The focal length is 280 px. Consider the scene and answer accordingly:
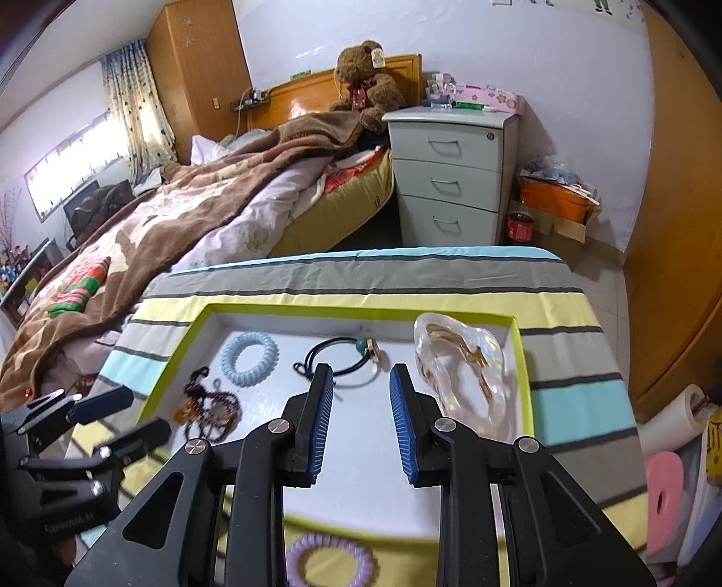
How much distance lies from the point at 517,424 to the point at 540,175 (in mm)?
1095

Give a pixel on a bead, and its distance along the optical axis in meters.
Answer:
[343, 361], 0.215 meters

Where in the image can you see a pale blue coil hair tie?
[249,351]

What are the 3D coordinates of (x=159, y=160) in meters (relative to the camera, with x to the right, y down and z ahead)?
(-1.851, -1.322, 1.820)

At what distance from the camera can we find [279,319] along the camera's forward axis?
238 millimetres

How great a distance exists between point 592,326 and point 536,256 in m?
0.112

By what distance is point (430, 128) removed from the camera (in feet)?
2.353

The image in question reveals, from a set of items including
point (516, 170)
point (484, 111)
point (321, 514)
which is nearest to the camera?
point (321, 514)

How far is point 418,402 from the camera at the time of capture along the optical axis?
9.1 cm

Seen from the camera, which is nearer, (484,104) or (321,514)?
(321,514)

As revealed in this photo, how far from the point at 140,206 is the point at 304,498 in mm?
1663

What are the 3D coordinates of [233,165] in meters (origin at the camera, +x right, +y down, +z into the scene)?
(-0.526, -0.577, 0.981)

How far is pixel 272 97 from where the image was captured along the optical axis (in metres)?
1.448

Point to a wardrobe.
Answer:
(677, 226)

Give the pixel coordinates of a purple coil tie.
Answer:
[332, 565]

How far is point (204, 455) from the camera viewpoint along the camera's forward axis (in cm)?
6.0

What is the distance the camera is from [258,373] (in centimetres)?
21.3

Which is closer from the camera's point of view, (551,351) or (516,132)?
(551,351)

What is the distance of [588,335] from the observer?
185 mm

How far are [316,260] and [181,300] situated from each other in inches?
7.65

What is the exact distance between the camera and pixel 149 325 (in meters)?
0.297
